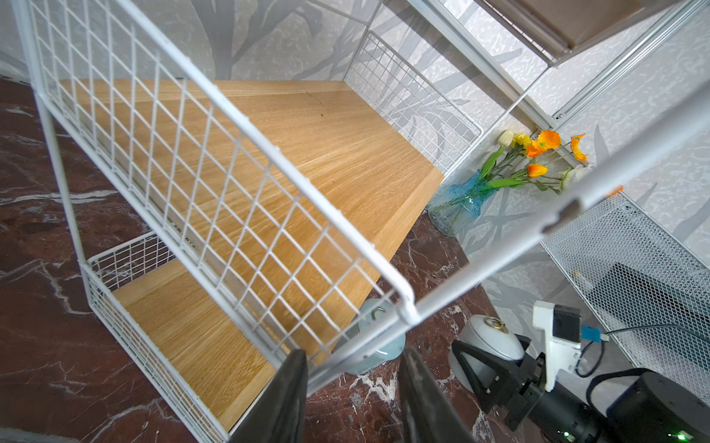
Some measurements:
How far away from the fingertips is the lid located at (x=489, y=328) in mm?
334 millimeters

